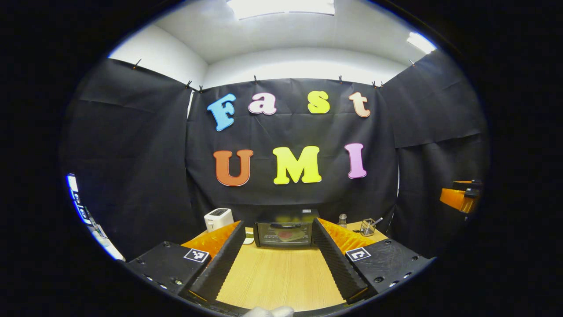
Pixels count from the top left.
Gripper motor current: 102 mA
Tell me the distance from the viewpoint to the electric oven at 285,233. 61.2 cm.
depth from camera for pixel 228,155 103.0 cm.
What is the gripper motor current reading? 102 mA
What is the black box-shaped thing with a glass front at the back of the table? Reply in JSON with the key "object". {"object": "toaster oven"}
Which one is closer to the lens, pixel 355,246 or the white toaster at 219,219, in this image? Pixel 355,246.
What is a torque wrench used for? It is used to tighten a bolt or nut to a set amount of torque.
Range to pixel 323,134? 103.4 cm.
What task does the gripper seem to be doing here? The gripper is facing a toaster oven with nothing clearly held, so the exact task can't be told from this one photo.
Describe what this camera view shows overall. A round fisheye view shows a wooden tabletop between two dark gripper jaws, with a black oven-like appliance and a white appliance at the back. Black curtains hang behind the table, decorated with large colorful letters. The ceiling is white with bright lights.
